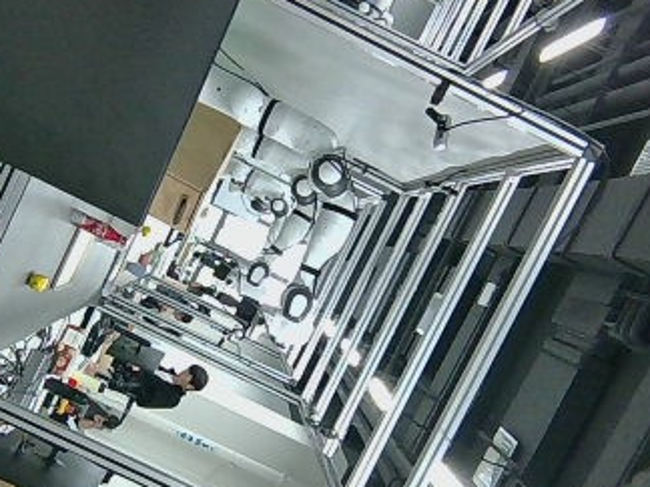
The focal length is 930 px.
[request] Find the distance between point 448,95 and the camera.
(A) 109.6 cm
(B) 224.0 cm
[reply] B
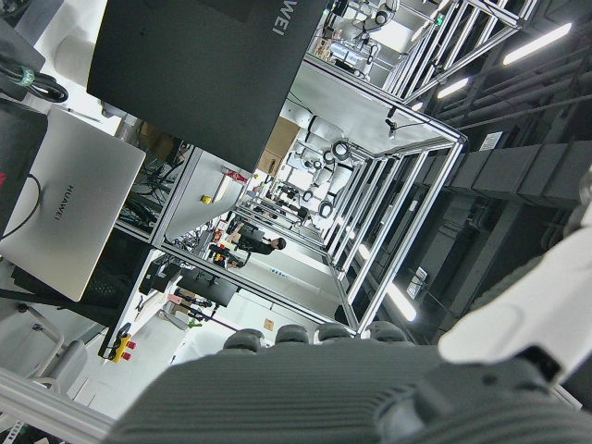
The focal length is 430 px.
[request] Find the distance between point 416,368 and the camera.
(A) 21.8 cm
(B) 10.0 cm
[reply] B
